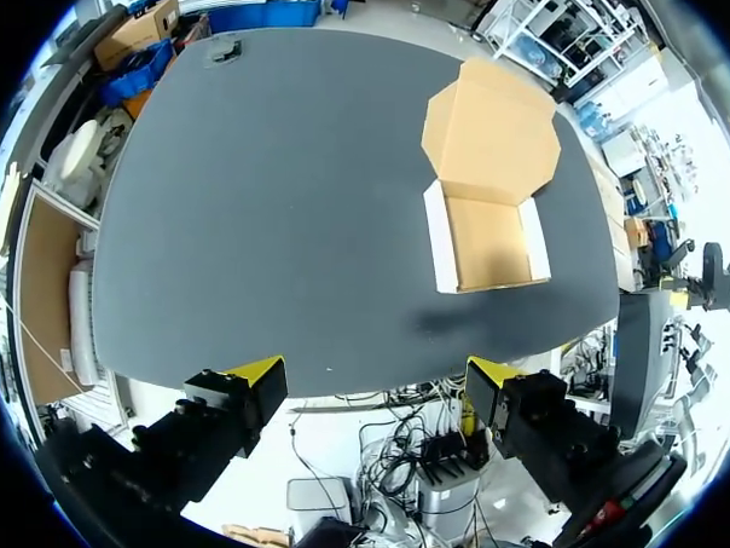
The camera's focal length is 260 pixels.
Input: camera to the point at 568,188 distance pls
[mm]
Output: From the lens, the point at 568,188 is about 449 millimeters away.
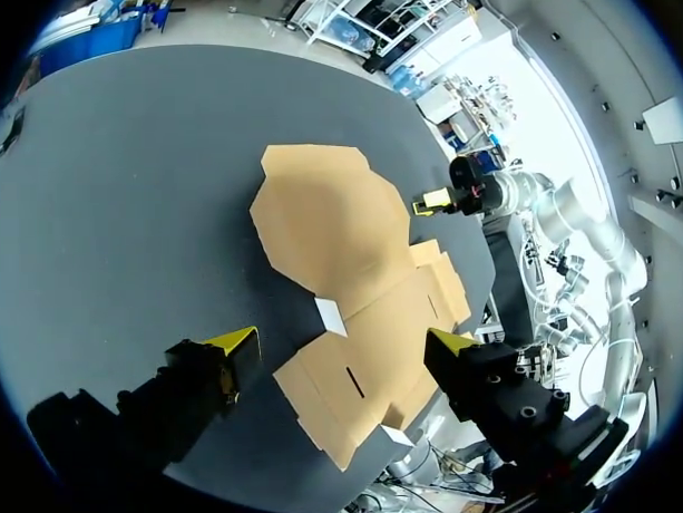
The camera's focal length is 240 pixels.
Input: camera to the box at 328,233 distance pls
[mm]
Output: From the lens, the box at 328,233 is about 266 millimeters away.
